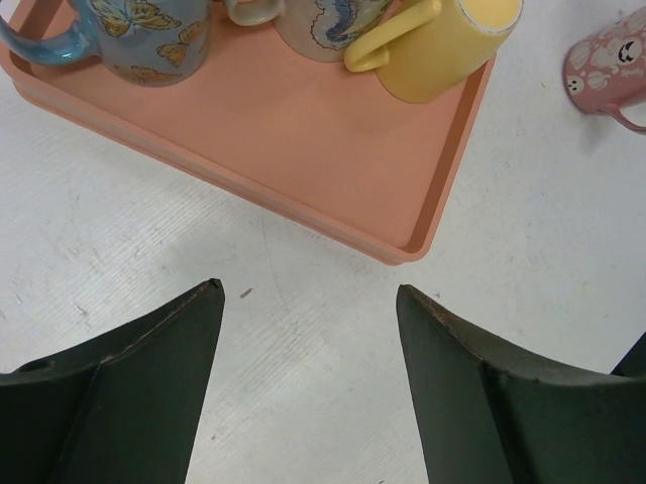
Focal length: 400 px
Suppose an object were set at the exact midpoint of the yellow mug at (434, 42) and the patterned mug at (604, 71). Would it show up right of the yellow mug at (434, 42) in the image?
Yes
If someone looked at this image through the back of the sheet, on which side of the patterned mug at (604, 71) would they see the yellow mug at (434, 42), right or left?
Right
